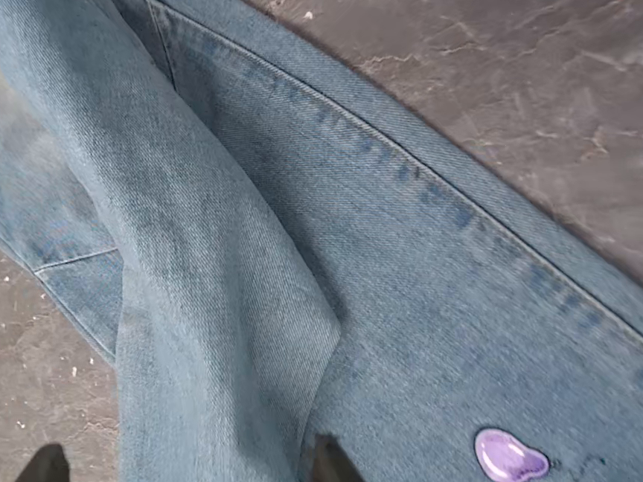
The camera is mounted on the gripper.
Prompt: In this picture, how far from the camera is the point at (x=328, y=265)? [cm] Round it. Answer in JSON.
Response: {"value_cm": 26}

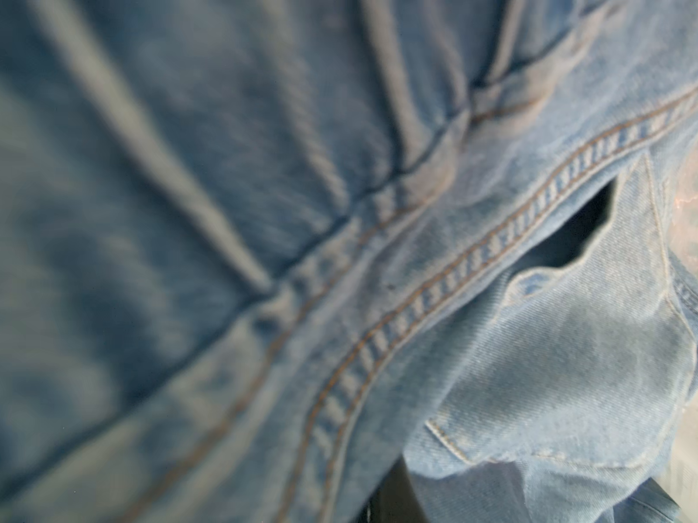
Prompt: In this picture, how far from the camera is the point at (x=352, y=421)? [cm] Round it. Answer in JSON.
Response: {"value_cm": 7}

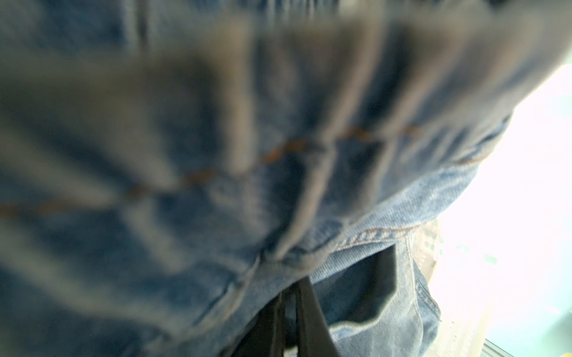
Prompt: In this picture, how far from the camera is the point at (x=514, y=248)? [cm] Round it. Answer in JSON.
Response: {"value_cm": 39}

